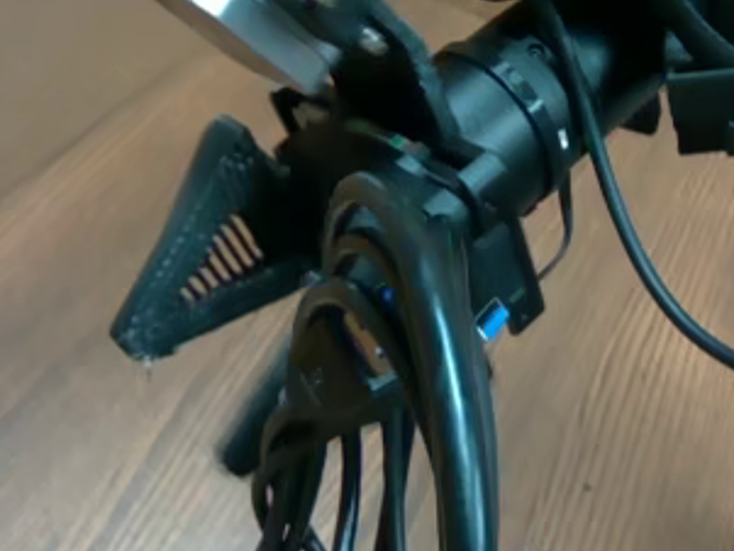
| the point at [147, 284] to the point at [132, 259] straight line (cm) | 49.5 |
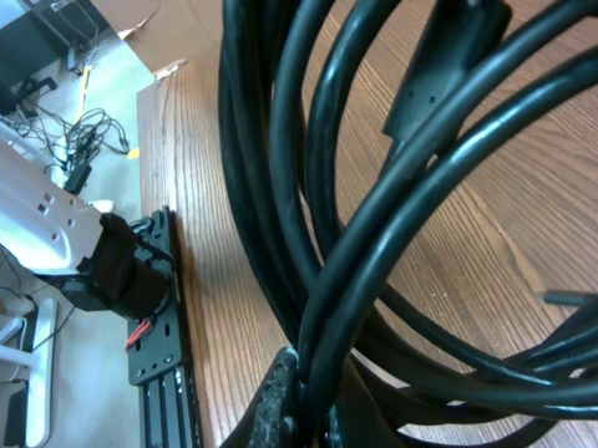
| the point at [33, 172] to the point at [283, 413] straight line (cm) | 34.7 |
